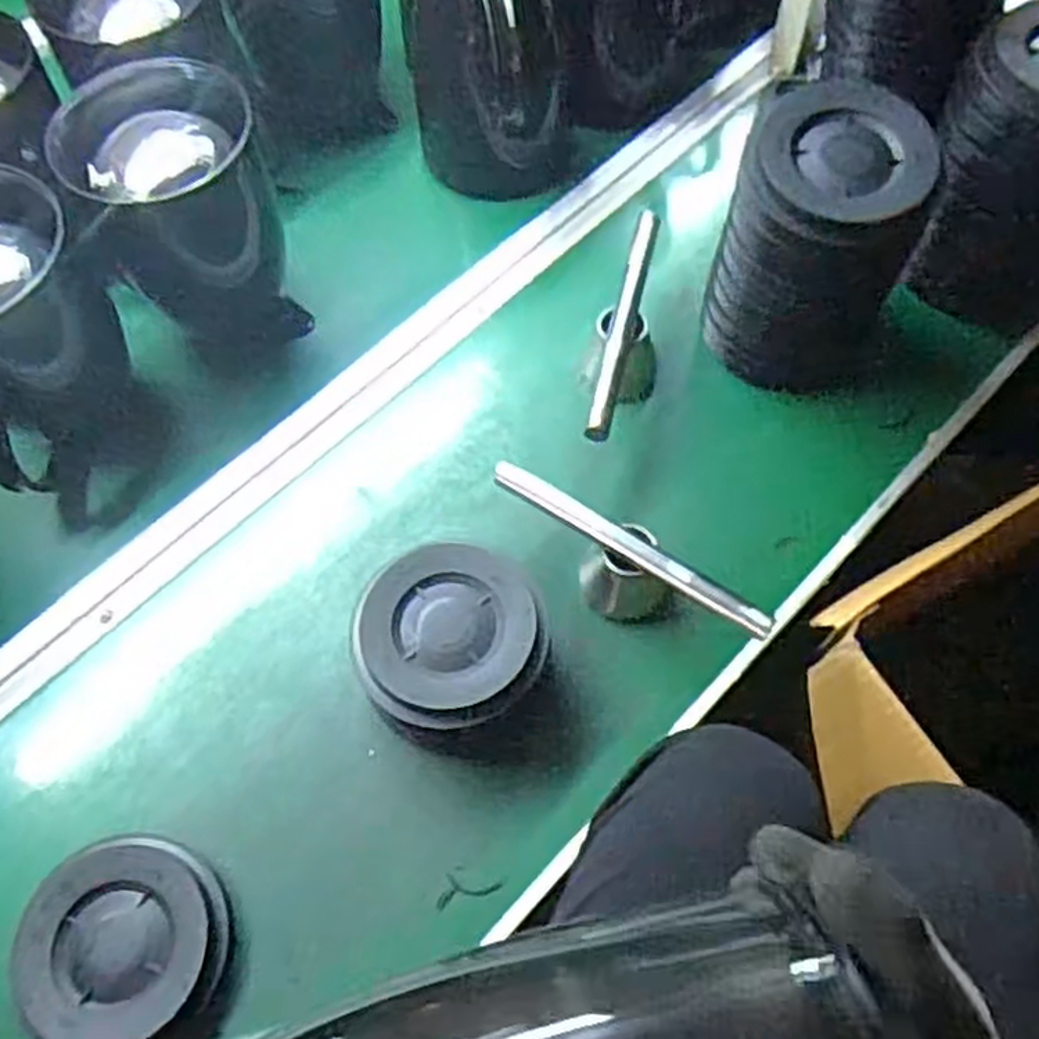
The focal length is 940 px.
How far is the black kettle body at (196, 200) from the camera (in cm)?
69.2
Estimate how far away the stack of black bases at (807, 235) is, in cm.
67.0
